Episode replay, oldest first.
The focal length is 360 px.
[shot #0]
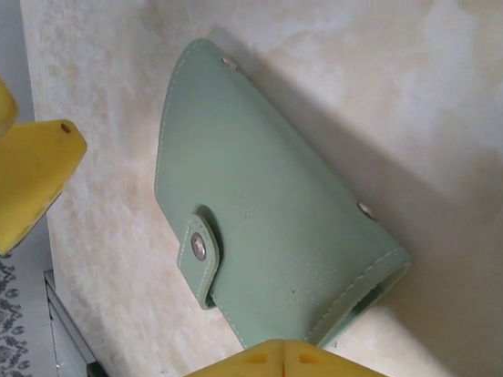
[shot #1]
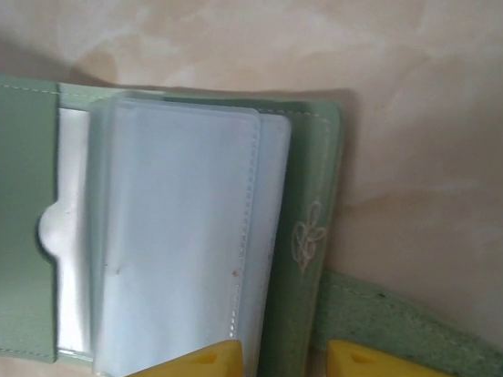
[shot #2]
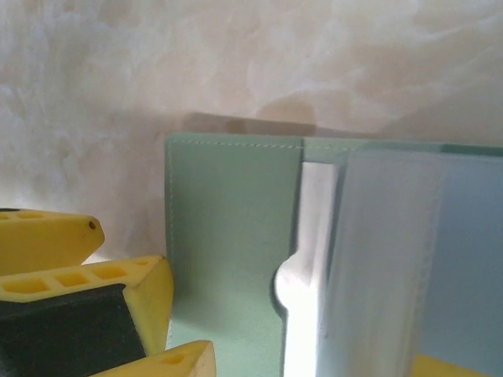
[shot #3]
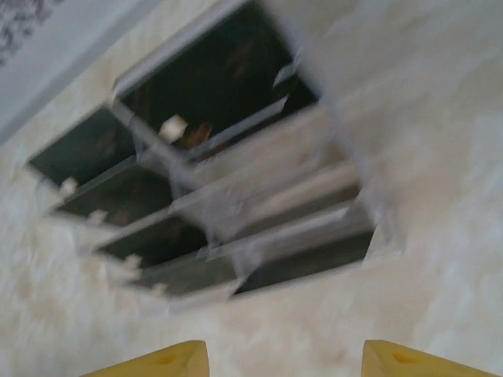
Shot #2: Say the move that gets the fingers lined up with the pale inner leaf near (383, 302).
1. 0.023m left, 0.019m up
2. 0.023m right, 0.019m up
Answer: 2. 0.023m right, 0.019m up
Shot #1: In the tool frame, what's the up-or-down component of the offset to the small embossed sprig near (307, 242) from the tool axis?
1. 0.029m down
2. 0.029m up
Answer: 2. 0.029m up
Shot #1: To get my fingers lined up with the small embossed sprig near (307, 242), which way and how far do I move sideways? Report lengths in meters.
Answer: 0.006m right
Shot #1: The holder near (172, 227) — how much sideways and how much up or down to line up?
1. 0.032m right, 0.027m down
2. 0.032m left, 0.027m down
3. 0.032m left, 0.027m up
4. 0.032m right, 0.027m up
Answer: 3. 0.032m left, 0.027m up
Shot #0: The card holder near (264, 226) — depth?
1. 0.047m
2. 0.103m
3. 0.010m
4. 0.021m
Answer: 2. 0.103m
